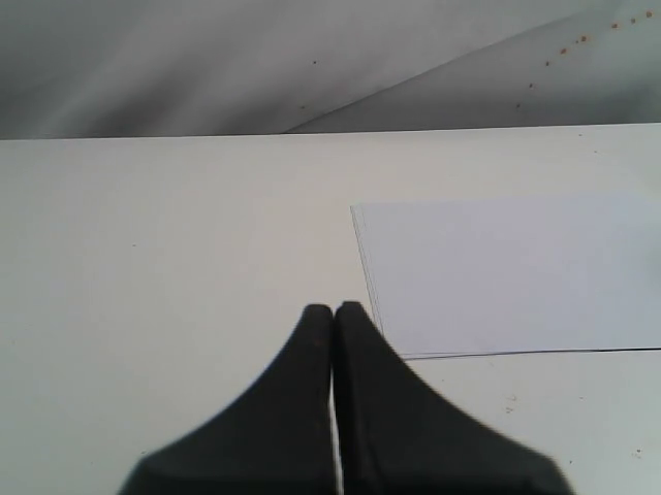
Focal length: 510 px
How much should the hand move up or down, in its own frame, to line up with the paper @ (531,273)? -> Down: 4.6 inches.
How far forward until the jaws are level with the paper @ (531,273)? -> 11.3 inches.
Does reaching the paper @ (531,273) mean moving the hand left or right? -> Right.
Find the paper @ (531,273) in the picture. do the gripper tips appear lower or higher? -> Lower.
